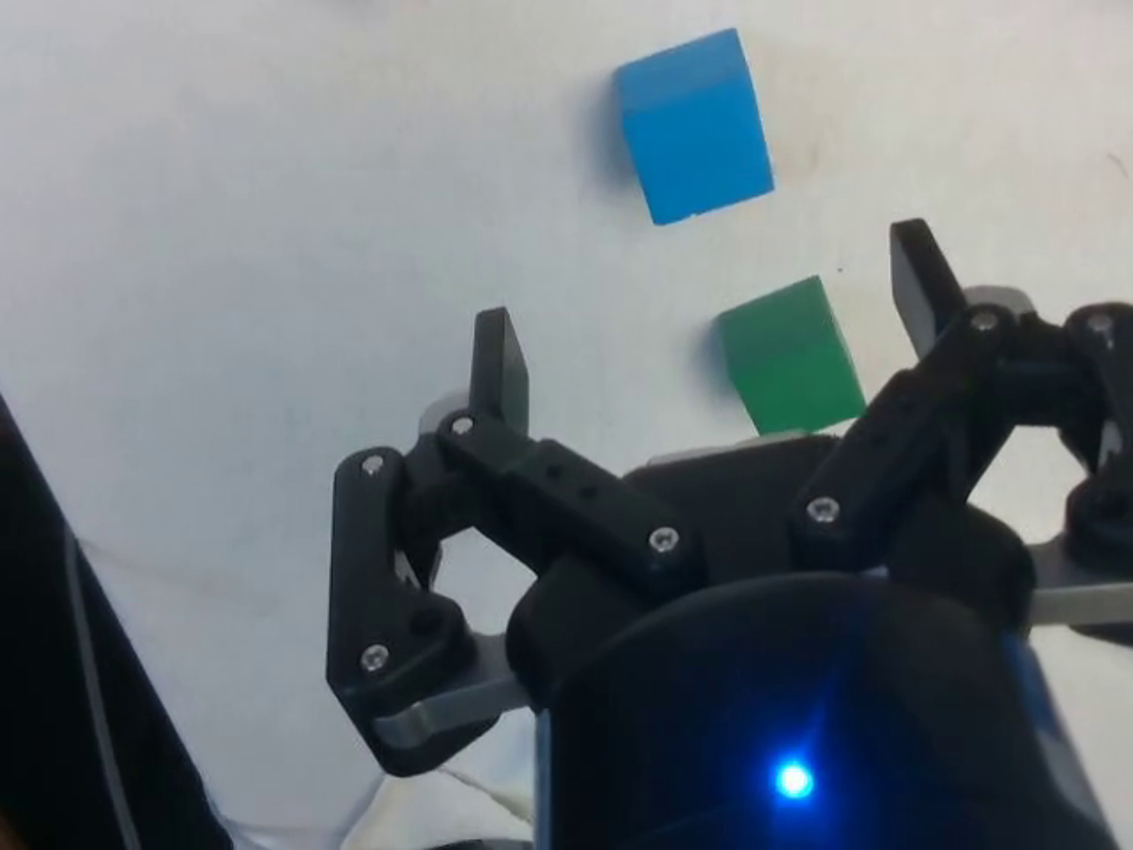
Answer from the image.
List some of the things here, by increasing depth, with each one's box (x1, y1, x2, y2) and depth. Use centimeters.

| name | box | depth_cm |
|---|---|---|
| blue cube | [614, 28, 774, 225] | 40.6 |
| green cube | [719, 276, 866, 434] | 47.8 |

